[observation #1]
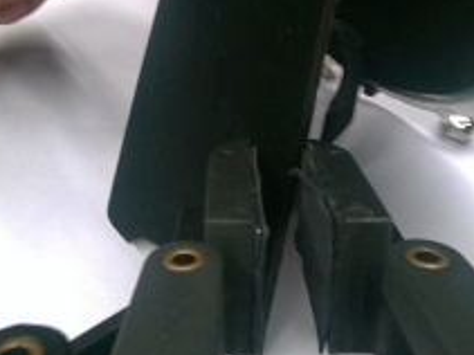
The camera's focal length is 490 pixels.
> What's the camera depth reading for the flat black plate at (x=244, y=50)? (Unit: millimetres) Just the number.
99
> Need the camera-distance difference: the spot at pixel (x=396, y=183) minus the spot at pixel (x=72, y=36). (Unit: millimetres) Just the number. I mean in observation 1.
-83
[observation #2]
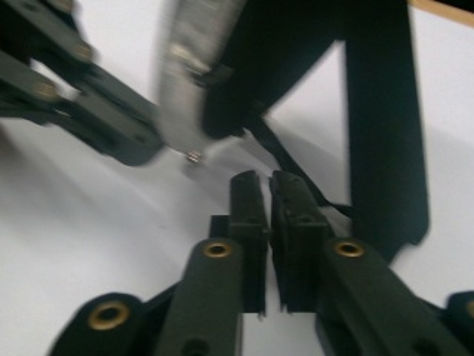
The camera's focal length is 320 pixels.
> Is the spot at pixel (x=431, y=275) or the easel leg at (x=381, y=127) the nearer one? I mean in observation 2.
easel leg at (x=381, y=127)
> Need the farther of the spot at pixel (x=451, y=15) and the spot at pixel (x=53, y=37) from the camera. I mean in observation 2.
spot at pixel (x=451, y=15)
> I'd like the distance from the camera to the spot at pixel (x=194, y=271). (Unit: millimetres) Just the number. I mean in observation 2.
61
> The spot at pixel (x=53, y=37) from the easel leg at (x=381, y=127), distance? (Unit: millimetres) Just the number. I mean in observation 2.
133
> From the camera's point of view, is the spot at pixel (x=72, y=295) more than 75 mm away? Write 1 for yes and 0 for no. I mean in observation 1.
1
